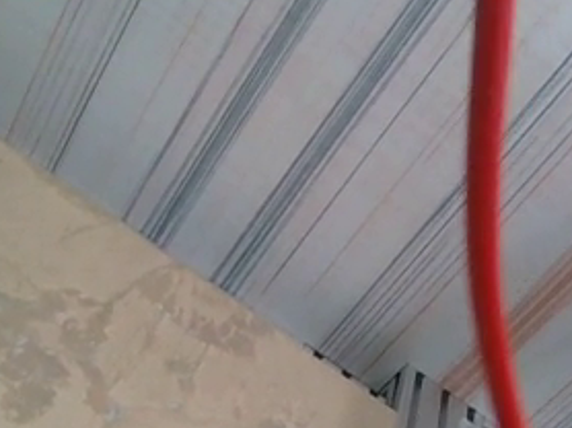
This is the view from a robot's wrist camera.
How far off is point (455, 175) from whoever took this picture? Use centimeters. Roughly is fine. Reply in plain English.
Answer:
About 64 cm.
Straight-line distance, point (348, 299) to point (313, 5)? Use centimeters. Roughly is fine. Reply in plain English.
Answer:
Around 25 cm, point to point.
How far is point (282, 237) from point (455, 175)? Use centimeters. Roughly is fine. Reply in plain English.
Answer:
~16 cm
Depth to point (9, 326), please. Use centimeters. Roughly is fine. Reply in plain English.
Answer:
Point (9, 326) sits about 50 cm away.
What's the depth to point (570, 75)? Use centimeters. Roughly is fine. Reply in plain English.
Answer:
Roughly 59 cm from the viewpoint.
